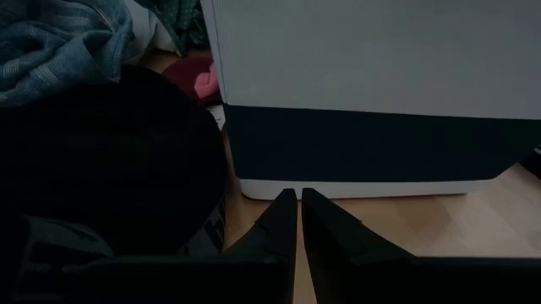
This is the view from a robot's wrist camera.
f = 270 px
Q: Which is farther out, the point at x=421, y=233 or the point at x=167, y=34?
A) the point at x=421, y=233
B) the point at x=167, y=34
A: B
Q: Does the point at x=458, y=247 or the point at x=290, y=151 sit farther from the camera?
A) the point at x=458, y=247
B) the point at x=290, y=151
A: A
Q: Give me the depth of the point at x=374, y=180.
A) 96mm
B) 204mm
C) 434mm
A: B
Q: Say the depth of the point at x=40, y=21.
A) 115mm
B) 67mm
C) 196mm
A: C
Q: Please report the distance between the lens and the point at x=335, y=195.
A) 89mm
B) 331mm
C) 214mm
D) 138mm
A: C
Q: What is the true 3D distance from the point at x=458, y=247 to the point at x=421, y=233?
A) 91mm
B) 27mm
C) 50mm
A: B
